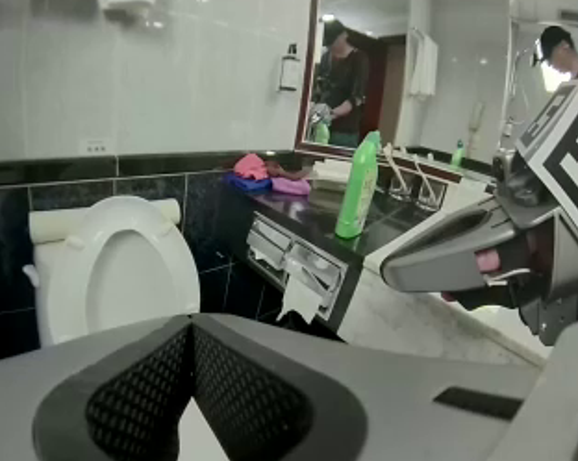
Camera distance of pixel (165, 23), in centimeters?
~55.2 cm.
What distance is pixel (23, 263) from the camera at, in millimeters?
~541 mm.
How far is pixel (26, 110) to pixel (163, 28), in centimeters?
~41.5 cm.
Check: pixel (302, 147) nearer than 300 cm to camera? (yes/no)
Yes.
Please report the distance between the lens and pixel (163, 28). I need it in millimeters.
~556 mm.
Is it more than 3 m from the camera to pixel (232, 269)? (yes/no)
No.
